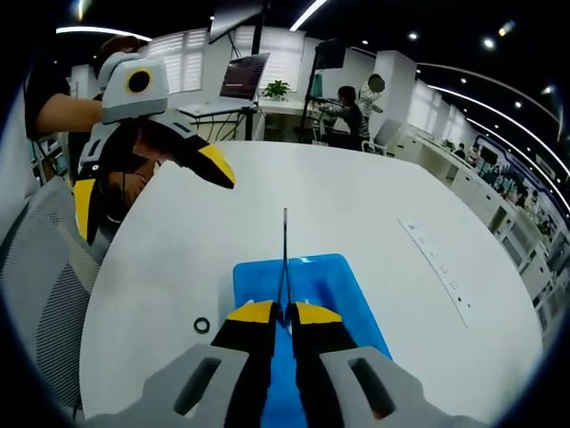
(1) Less than 100 cm between the lens and the spot at pixel 381,69? Return JSON.
Solution: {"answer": false}
(2) How far are the spot at pixel 392,243 and the container at 329,285 from each other? (Unit: cm) Return JSON.
Solution: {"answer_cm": 17.8}
(3) Compare the spot at pixel 258,187 with the container at 329,285: which one is closer to the camera? Return JSON.
Solution: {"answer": "container at 329,285"}
(4) Under 20 cm from the camera, the spot at pixel 309,213? Return JSON.
Solution: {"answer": false}
(5) So how far away from us is the spot at pixel 361,292 in this picture? (Unit: cm) Return JSON.
Solution: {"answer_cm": 16.9}
